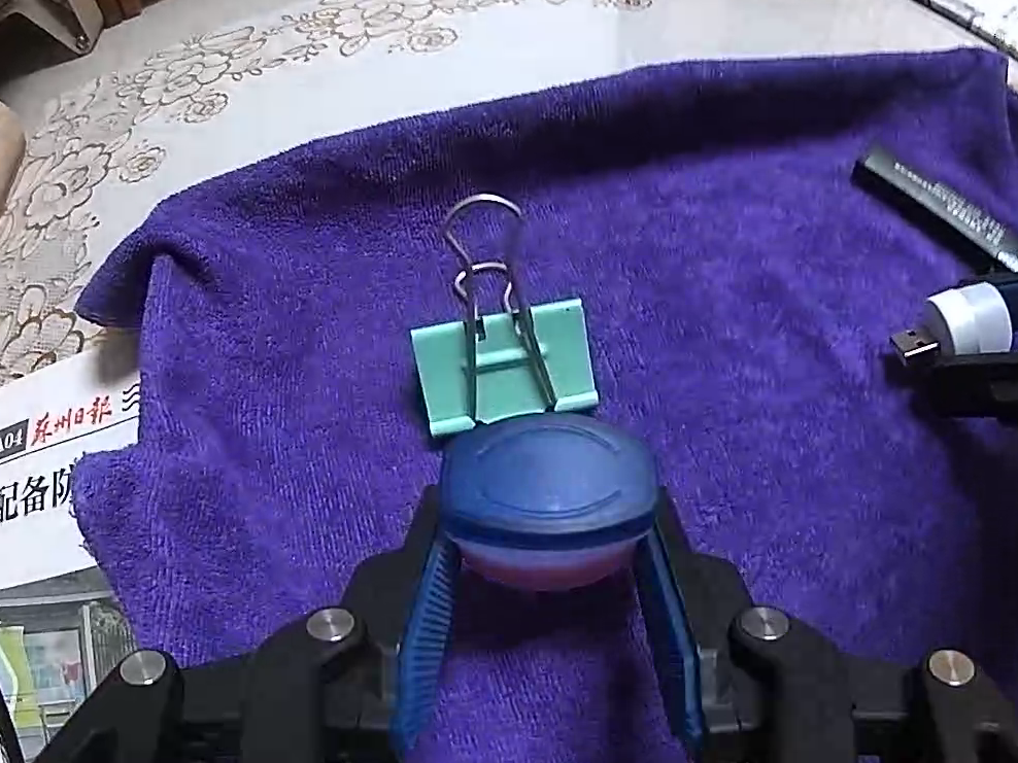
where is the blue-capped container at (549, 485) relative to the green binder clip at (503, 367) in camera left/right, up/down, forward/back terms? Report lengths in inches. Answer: Right: 0.4 in / down: 0.6 in / back: 2.1 in.
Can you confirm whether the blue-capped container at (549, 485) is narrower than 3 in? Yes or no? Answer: Yes.
